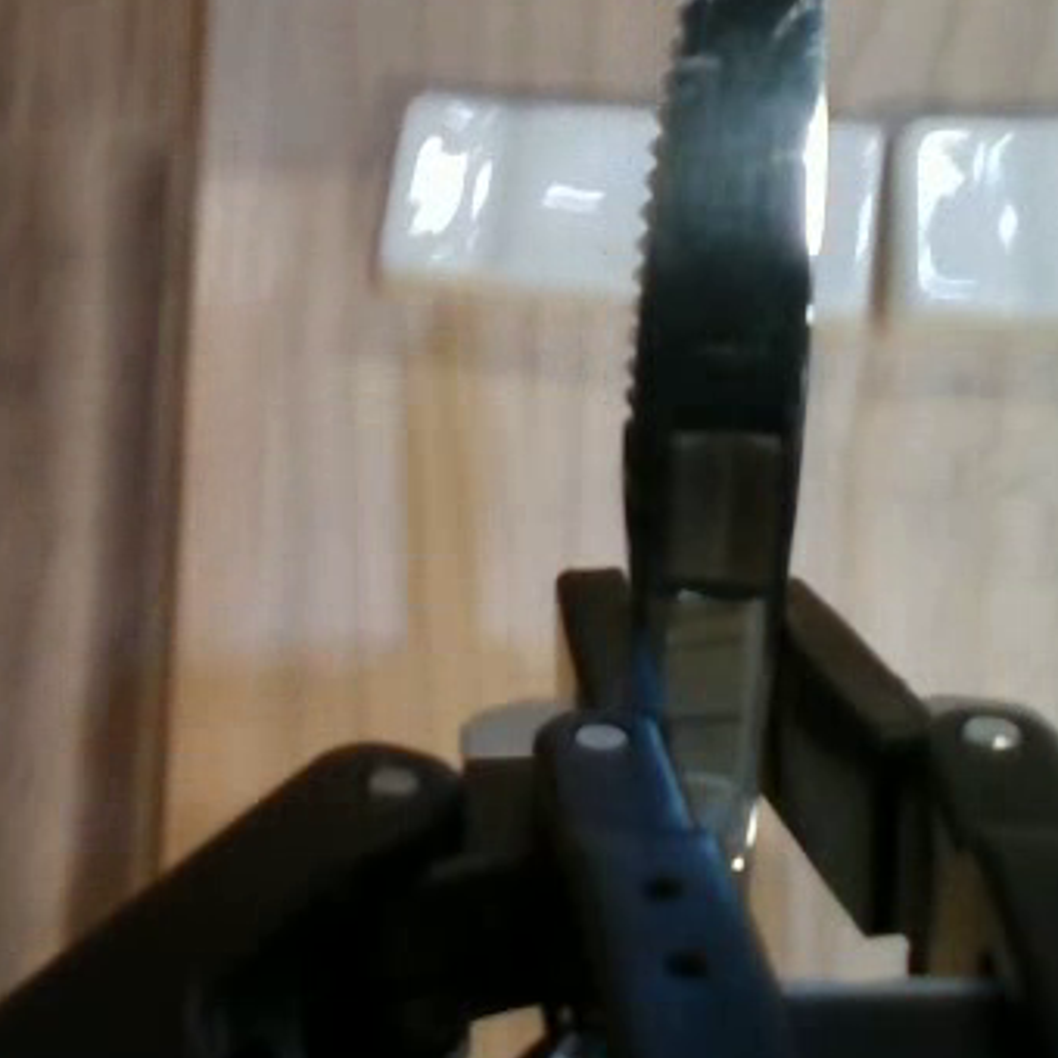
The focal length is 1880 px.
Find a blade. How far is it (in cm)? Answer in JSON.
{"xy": [735, 185], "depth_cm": 14.6}
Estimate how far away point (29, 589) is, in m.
0.32
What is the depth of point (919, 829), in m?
0.14
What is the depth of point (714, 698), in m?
0.16
